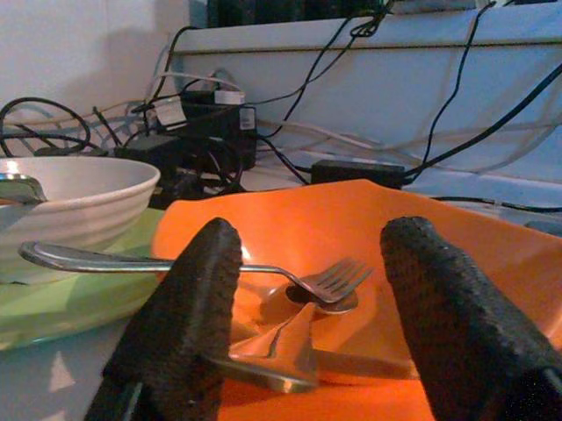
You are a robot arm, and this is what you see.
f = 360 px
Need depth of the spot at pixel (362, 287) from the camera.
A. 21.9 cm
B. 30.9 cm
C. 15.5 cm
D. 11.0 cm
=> A
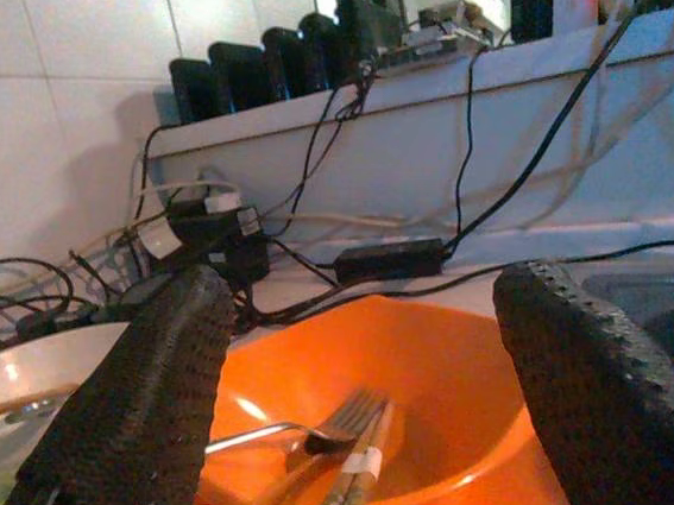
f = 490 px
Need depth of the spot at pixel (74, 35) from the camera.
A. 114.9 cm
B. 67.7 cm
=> B
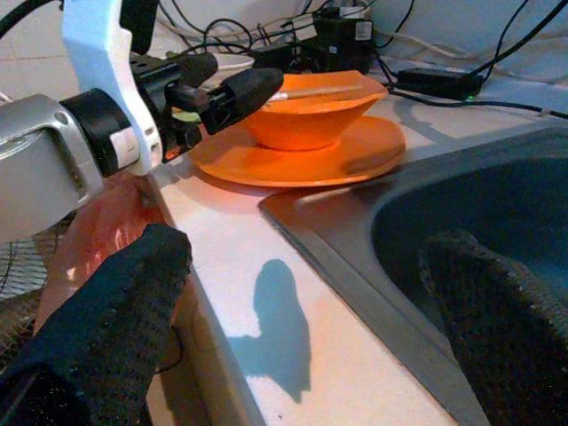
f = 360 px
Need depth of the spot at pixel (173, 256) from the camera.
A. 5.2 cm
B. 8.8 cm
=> B
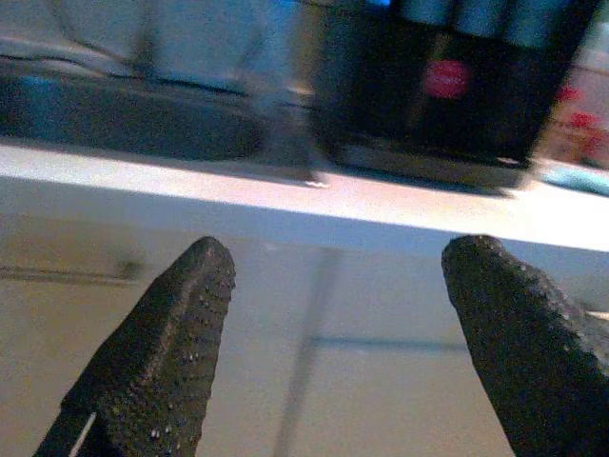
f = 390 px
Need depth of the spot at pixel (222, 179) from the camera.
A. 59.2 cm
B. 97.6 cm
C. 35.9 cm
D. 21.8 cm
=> C
